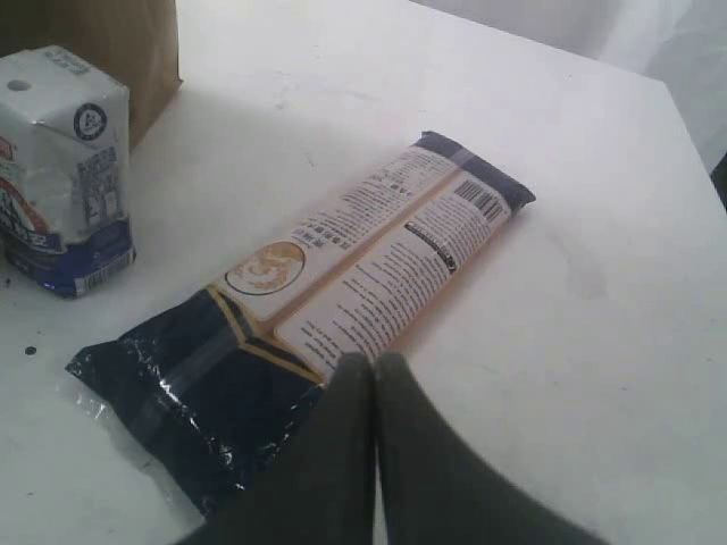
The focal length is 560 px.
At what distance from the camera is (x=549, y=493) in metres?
0.265

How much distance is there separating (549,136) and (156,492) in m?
0.439

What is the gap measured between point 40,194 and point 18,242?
0.044 m

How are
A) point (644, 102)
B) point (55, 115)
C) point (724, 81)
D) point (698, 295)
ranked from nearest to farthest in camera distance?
point (55, 115) < point (698, 295) < point (644, 102) < point (724, 81)

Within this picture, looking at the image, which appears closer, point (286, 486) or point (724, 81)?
point (286, 486)

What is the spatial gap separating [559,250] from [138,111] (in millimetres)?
295

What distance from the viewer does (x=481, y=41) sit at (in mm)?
651

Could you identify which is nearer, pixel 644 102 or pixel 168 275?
pixel 168 275

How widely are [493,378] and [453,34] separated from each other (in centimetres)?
46.4

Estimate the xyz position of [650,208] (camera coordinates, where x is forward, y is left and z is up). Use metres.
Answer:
(0.473, -0.241, 0.033)

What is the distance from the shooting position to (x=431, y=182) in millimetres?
368

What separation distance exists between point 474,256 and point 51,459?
0.805 ft

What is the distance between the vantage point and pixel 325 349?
0.264 metres

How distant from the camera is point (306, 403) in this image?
0.244 m

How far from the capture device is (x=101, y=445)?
0.234 metres

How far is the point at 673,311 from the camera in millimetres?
382

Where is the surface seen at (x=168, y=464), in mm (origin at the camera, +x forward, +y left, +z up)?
(228, 78, -88)

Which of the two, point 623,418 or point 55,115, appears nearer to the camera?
point 55,115

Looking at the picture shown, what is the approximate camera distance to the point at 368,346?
27.7cm

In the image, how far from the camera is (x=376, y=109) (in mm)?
480

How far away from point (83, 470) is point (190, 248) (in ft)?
0.427

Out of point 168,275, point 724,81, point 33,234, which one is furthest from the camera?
point 724,81

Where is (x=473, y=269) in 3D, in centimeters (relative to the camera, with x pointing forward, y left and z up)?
(36.3, -7.2, -1.4)
